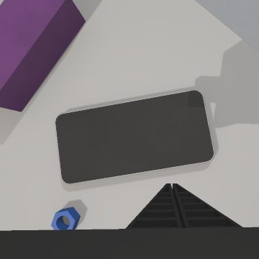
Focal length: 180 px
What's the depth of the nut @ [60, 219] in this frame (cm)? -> About 17.2 cm from the camera.
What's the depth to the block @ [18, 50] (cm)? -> Roughly 16.4 cm.
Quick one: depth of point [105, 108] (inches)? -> The camera is 6.7 in from point [105, 108].
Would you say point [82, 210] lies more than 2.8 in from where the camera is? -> Yep
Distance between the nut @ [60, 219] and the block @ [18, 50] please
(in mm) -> Roughly 151 mm.
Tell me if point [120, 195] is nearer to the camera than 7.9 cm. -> Nope
